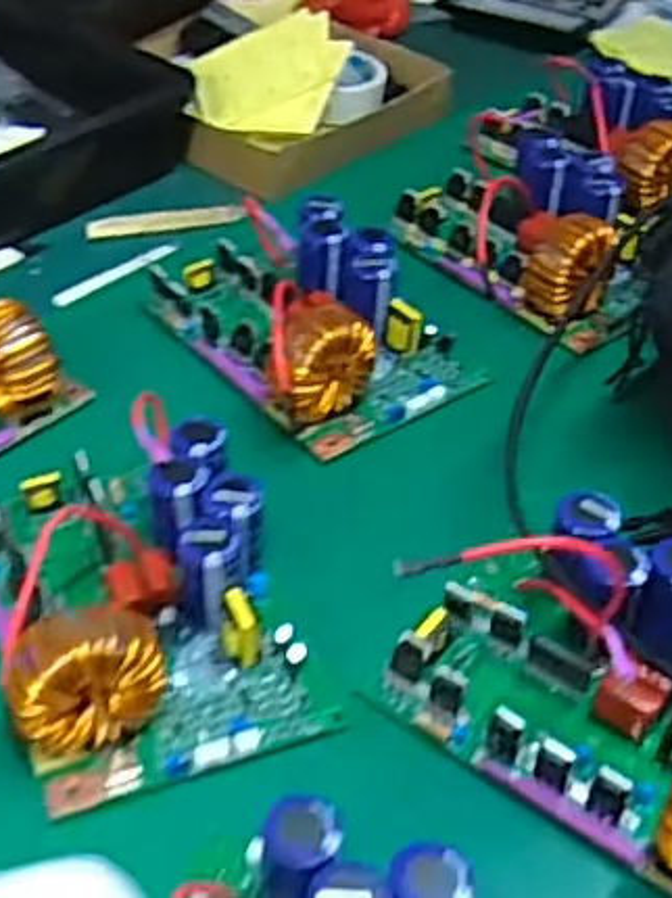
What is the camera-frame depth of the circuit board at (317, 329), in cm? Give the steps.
Edge pixels: (241, 206), (400, 428)
True size across the line of sight ≈ 16.8 cm
Size in the image = sqrt((400 - 241)^2 + (428 - 206)^2) = 273 px
Focal length ≈ 1160 px
Distance from the camera = focal length * true size / size in the image = 1160 * 16.8 / 273 = 71.4 cm
